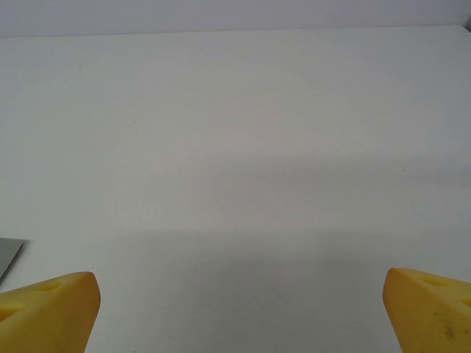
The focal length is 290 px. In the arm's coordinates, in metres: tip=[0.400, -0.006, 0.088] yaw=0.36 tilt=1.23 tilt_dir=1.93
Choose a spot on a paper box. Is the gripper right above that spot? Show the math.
Paper box: at (7, 252)
Spot straight below the gripper: (243, 344)
Gap right in the image ≈ -0.152 m
Gap up in the image ≈ 0.054 m
Image right, in the arm's axes = (cos(yaw), sin(yaw)) = (cos(0.36), sin(0.36)) = (0.936, 0.352)
Image up, in the arm's axes = (-sin(yaw), cos(yaw)) = (-0.352, 0.936)
Move = gap right × image right + gap up × image up = -0.152 × (0.936, 0.352) + 0.054 × (-0.352, 0.936) = (-0.161, -0.003) m
Target = tip + move = (0.400, -0.006) + (-0.161, -0.003) = (0.239, -0.009) m
Length of the move = √((-0.161)² + (-0.003)²) = 0.161 m
Lined up (within 0.02 m)? 0.161 ≥ 0.02, so no
